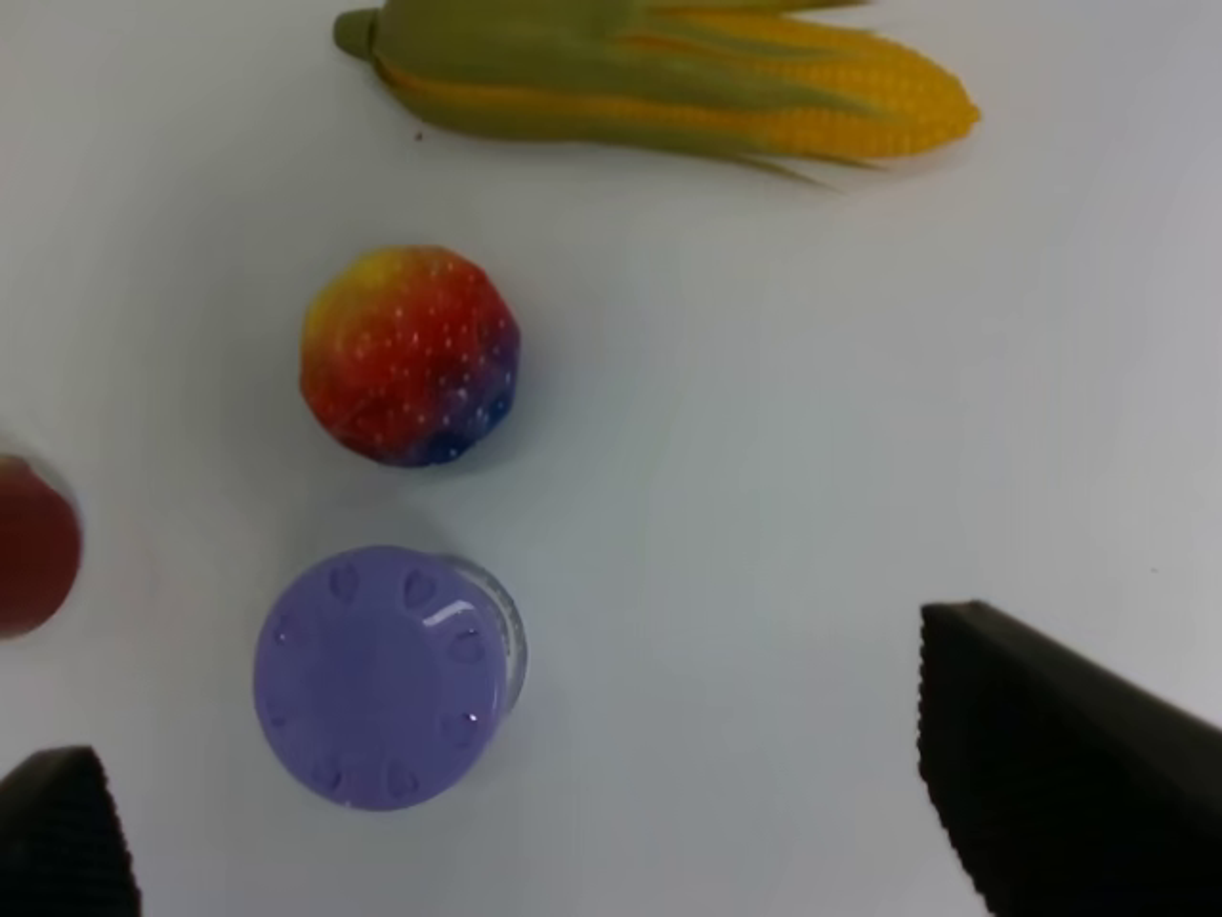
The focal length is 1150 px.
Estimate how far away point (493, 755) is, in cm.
38.8
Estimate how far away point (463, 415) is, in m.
0.347
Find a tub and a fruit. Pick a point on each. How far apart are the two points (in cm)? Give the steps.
Tub: pixel (380, 677), depth ≈ 34.3 cm
Fruit: pixel (411, 356), depth ≈ 33.6 cm
Offset in the image plane ≈ 9.5 cm
Depth offset = 34.3 − 33.6 = 0.7 cm
Straight-line distance = √(offset in the image plane² + depth offset²) = √(9.5² + 0.7²) = 9.5 cm
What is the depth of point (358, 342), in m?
0.337
